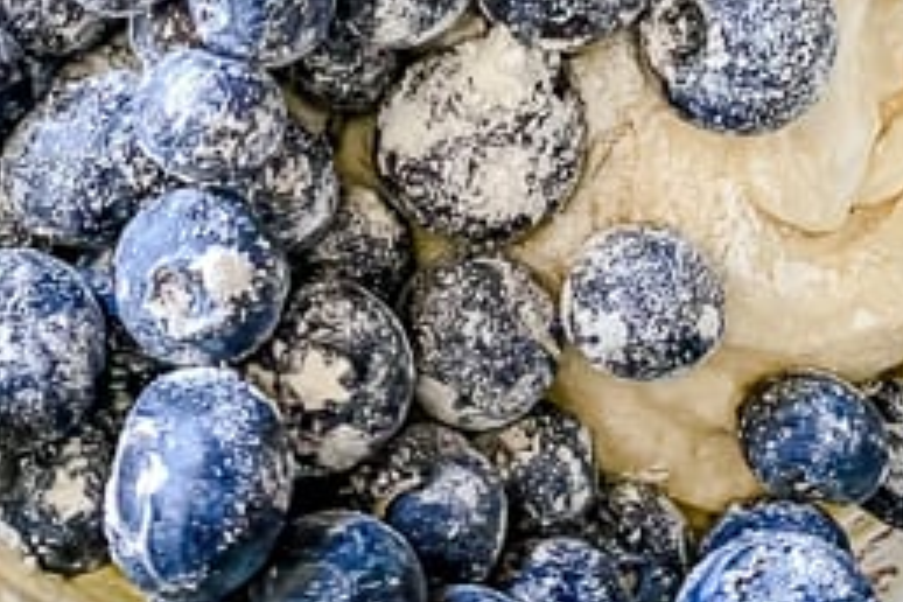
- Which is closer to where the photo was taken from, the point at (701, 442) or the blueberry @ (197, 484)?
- the blueberry @ (197, 484)
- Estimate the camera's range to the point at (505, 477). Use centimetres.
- 24.0 centimetres
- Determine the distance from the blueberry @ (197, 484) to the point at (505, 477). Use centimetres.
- 3.3 centimetres
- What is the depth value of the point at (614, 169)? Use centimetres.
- 24.6 centimetres
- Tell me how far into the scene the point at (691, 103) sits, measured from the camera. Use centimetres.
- 24.1 centimetres
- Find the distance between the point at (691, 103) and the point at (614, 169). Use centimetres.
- 0.9 centimetres
